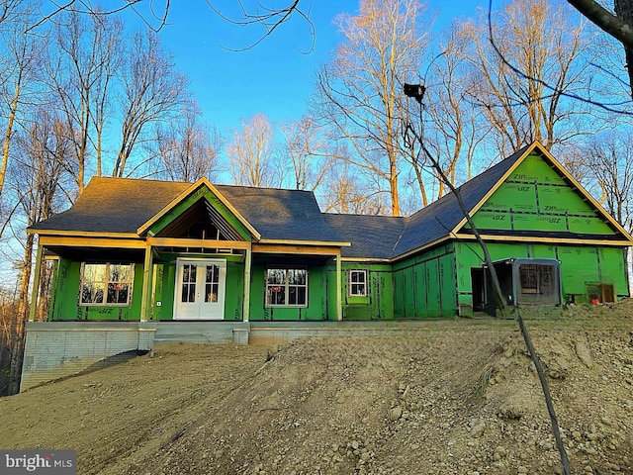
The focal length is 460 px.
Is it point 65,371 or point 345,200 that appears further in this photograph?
point 345,200

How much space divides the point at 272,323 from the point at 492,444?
35.0 ft

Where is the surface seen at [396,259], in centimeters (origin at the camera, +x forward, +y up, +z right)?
(1908, -92, 328)

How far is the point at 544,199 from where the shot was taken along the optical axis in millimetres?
17000

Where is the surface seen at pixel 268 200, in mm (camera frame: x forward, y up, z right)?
(19688, 1576, -2039)

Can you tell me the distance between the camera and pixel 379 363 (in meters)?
6.50

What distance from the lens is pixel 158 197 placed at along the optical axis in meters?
18.3

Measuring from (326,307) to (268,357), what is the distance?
9.78 m

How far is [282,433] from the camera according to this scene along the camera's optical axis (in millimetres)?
5410

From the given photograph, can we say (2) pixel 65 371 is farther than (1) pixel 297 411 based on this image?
Yes

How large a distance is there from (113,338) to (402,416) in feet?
33.8

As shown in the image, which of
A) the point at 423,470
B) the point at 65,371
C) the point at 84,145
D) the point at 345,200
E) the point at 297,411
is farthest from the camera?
the point at 345,200

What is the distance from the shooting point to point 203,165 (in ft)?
113

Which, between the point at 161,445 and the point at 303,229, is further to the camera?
the point at 303,229

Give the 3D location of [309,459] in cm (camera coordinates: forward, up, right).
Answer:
(480, -230, -8)

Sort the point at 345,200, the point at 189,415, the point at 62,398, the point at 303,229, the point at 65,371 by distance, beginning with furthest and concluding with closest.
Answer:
the point at 345,200 → the point at 303,229 → the point at 65,371 → the point at 62,398 → the point at 189,415

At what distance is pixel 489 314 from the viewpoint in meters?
16.4

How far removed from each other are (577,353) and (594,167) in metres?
29.8

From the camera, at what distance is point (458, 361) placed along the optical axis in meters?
6.04

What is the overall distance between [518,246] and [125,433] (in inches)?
547

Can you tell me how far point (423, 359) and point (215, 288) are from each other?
36.7ft

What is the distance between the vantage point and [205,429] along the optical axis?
6.04 m

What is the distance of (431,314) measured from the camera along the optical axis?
16.7 meters
